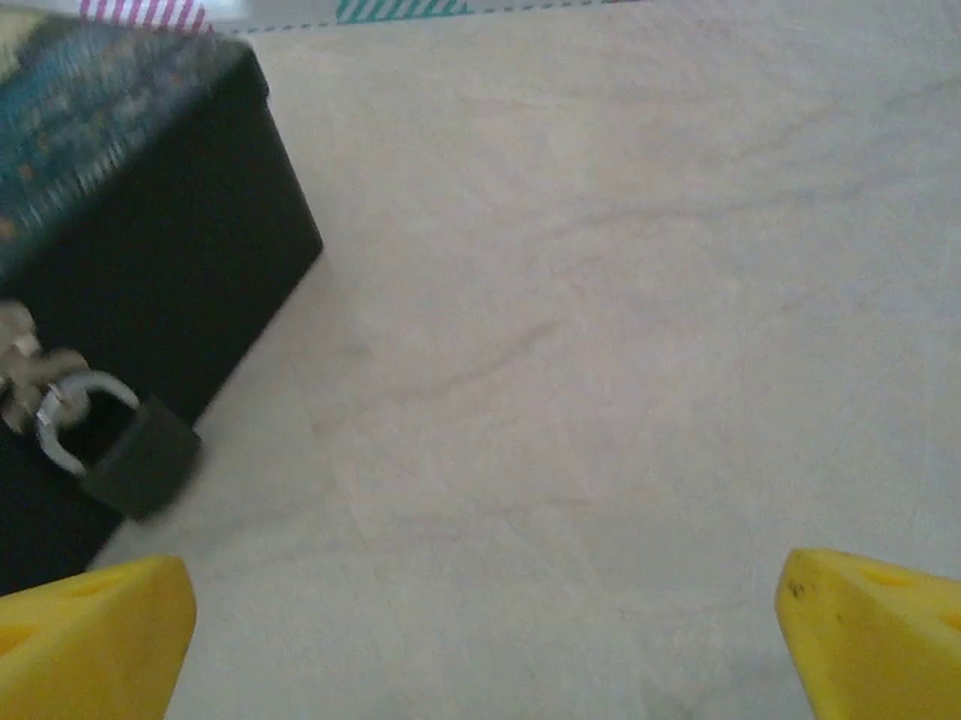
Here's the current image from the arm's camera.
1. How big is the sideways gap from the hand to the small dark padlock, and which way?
Left 0.100 m
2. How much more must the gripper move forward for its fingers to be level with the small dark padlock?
0.075 m
